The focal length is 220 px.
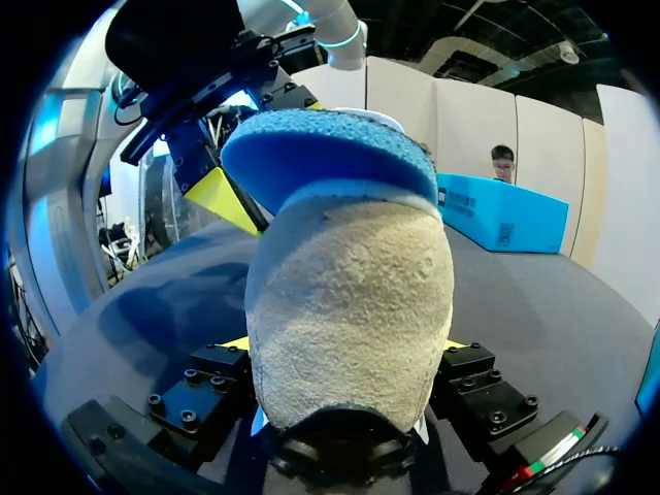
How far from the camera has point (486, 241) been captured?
1.226 ft

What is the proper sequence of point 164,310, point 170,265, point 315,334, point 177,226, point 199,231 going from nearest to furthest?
1. point 315,334
2. point 164,310
3. point 170,265
4. point 199,231
5. point 177,226

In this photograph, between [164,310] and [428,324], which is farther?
[164,310]

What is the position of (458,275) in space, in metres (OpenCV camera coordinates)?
(0.161, 0.031, 0.274)

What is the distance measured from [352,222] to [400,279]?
20 millimetres

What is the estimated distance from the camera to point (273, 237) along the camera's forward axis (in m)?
0.06

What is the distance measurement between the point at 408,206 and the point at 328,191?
0.02 m

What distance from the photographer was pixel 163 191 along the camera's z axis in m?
1.65

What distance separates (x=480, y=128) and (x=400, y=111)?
733mm

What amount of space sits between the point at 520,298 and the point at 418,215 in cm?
26.7

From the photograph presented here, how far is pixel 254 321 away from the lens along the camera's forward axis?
0.06 meters

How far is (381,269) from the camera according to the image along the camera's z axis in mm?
55

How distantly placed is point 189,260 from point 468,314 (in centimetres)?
39.6

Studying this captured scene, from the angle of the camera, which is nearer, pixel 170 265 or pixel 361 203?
pixel 361 203

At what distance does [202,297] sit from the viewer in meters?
0.20

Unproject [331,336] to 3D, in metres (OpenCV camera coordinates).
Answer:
(-0.003, 0.022, 0.054)

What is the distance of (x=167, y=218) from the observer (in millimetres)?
1766

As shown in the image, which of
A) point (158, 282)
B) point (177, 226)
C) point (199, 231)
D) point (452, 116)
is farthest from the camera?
point (177, 226)

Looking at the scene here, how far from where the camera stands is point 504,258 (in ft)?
1.11

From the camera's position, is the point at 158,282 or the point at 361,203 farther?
the point at 158,282

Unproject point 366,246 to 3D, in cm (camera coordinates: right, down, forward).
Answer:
(0.6, -0.2, 5.6)

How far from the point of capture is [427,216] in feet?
0.20
